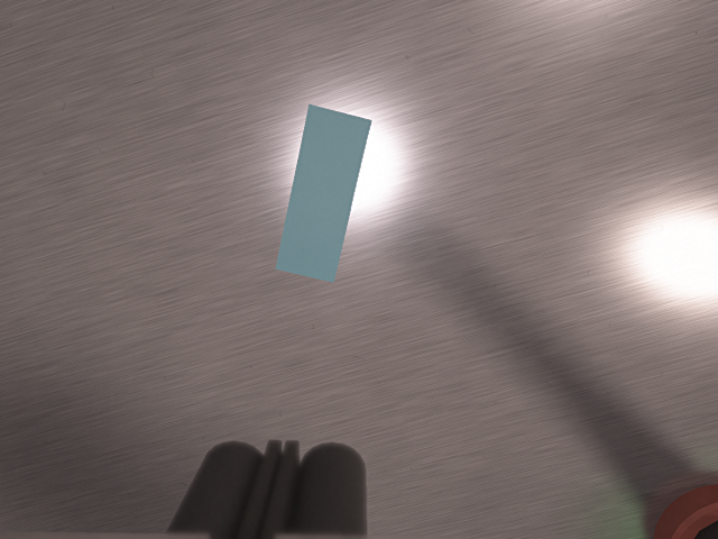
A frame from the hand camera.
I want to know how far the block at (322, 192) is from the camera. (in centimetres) ~28.9 centimetres
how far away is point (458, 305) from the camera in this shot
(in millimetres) ~335 millimetres
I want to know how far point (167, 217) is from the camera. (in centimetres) ~32.0 centimetres
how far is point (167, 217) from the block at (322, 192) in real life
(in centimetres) ~11.4 centimetres
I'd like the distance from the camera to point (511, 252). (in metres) ~0.325 metres
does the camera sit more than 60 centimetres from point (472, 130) no
